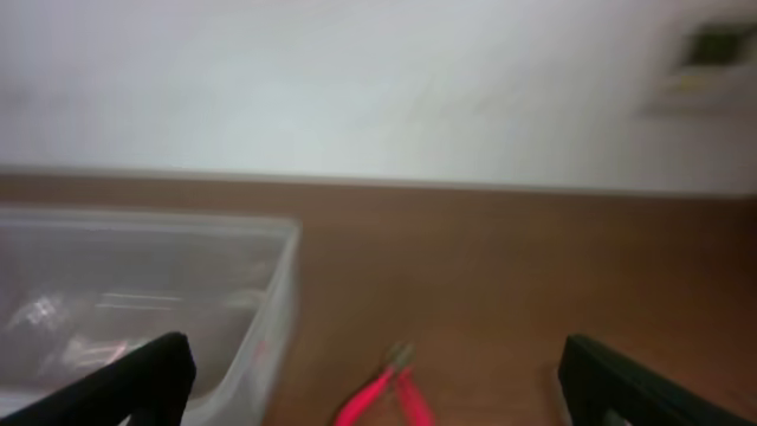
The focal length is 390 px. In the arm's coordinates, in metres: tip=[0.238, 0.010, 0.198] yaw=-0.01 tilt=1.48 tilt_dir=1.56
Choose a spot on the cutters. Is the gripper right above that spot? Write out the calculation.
Cutters: at (374, 391)
Spot straight below the gripper: below the picture
Offset right in the picture ≈ 0.001 m
Offset up in the picture ≈ 0.138 m
Picture right, in the arm's axes = (cos(yaw), sin(yaw)) = (cos(-0.01), sin(-0.01)) = (1.000, -0.010)
Picture up, in the arm's axes = (-sin(yaw), cos(yaw)) = (0.010, 1.000)
Move = offset right · picture right + offset up · picture up = 0.001 · (1.000, -0.010) + 0.138 · (0.010, 1.000) = (0.002, 0.138) m
Target = tip + move = (0.238, 0.010) + (0.002, 0.138) = (0.240, 0.148) m
Distance to move = √(0.002² + 0.138²) = 0.138 m
Lined up (within 0.02 m)? 0.138 ≥ 0.02, so no
